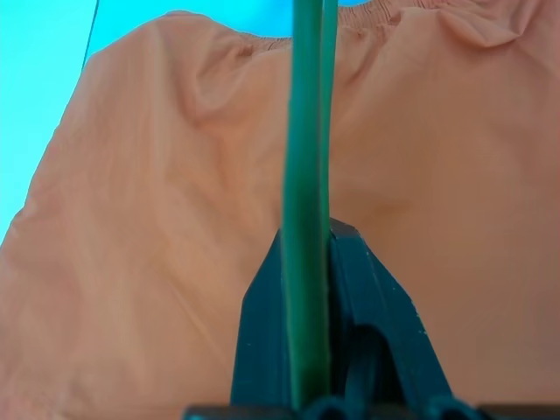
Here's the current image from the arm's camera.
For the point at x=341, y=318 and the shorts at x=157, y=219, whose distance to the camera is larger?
the shorts at x=157, y=219

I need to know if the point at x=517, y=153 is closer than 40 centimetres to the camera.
yes

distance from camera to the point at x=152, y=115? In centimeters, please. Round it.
roughly 22 centimetres

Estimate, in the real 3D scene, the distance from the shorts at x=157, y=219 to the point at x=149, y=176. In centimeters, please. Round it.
roughly 3 centimetres

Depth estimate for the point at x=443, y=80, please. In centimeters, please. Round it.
roughly 20 centimetres

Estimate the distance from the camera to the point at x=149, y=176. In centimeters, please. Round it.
roughly 22 centimetres

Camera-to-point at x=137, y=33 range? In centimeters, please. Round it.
roughly 23 centimetres

